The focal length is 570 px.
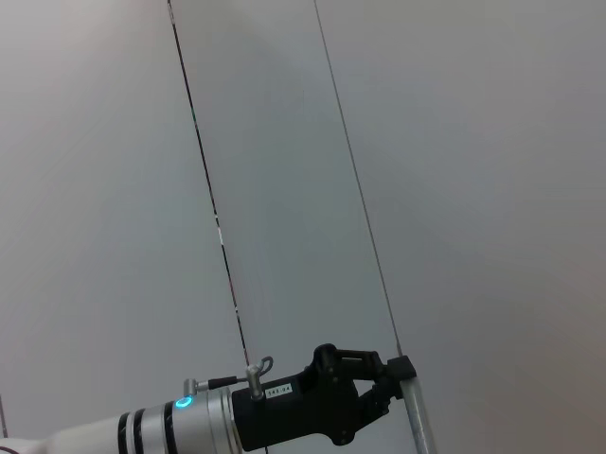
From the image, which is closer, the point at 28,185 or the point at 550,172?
the point at 550,172

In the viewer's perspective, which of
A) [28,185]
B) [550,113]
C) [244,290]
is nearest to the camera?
[550,113]

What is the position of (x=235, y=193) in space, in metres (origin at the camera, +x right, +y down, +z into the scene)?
(-0.134, -0.063, 1.033)

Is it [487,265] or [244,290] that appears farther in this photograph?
[244,290]

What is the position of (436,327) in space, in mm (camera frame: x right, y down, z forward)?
(153, 120, 696)

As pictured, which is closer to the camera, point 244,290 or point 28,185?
point 28,185

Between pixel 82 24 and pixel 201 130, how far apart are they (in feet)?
0.899

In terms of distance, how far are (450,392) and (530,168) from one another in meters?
0.285

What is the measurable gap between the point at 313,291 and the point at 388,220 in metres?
0.200

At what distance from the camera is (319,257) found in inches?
33.81

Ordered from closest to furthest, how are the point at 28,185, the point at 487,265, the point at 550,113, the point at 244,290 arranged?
the point at 550,113 < the point at 487,265 < the point at 28,185 < the point at 244,290

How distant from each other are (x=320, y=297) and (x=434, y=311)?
0.217m

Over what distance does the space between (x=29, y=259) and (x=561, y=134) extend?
0.767m

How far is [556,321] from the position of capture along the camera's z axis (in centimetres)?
57.6

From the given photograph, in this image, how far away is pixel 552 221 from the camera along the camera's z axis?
56.8 centimetres

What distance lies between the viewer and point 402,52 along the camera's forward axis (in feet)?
2.283

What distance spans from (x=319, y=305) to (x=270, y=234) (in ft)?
0.525

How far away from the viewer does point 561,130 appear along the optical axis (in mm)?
553

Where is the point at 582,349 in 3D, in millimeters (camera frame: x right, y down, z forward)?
(263, 117, 557)

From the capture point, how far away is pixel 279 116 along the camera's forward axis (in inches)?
35.62

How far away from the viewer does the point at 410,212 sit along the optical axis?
2.329ft

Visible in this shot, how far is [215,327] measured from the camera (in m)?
1.036

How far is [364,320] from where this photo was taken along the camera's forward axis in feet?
2.612
